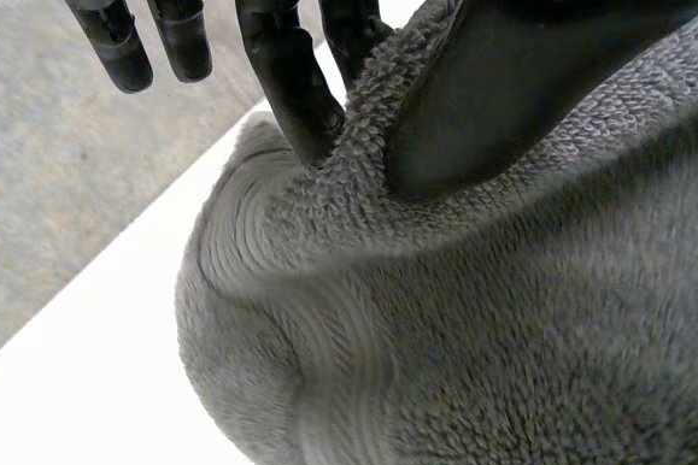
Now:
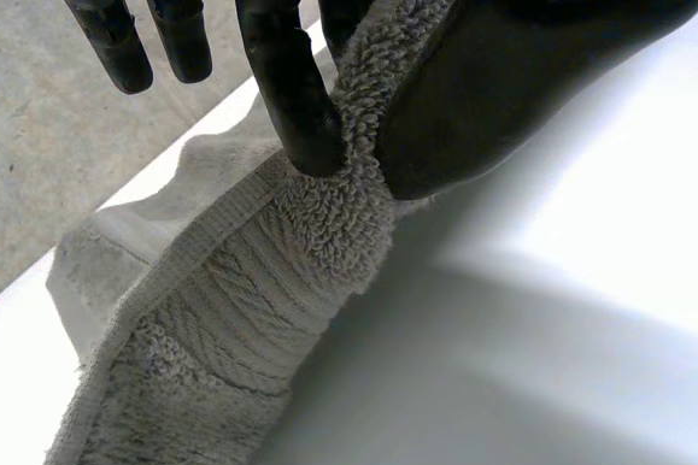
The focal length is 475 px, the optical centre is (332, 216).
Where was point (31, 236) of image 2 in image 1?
[104, 221]
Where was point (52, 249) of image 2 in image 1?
[123, 234]
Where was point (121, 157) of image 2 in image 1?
[183, 143]
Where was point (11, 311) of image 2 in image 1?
[92, 295]
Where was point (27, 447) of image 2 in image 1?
[125, 435]
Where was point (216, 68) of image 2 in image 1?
hidden
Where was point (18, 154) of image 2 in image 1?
[90, 143]
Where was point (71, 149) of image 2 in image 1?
[137, 137]
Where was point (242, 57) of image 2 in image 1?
hidden
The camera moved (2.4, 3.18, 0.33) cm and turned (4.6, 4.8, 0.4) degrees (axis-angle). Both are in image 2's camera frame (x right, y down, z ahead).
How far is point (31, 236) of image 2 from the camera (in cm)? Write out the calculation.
Same point in image 1: (104, 221)
Lens distortion: small
Without the rotation = (104, 221) rotated by (-4.6, -4.8, -0.4) degrees = (52, 262)
Disparity in y = 262 - 236 = 26 px
Pixels from centre = 262 - 216 = 46 px
Depth = (focal length * move down - pixels from centre * move ahead) / disparity = (475 * 3.18 - 46 * 0.33) / 26 = (1510.5 - 15.18) / 26 = 1495.32 / 26 = 57.5 cm
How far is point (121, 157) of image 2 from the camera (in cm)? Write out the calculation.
Same point in image 1: (183, 143)
Lens distortion: small
Without the rotation = (183, 143) rotated by (-4.6, -4.8, -0.4) degrees = (139, 181)
Disparity in y = 181 - 157 = 24 px
Pixels from centre = 181 - 216 = -35 px
Depth = (focal length * move down - pixels from centre * move ahead) / disparity = (475 * 3.18 - (-35) * 0.33) / 24 = (1510.5 - (-11.55)) / 24 = 1522.05 / 24 = 63.4 cm
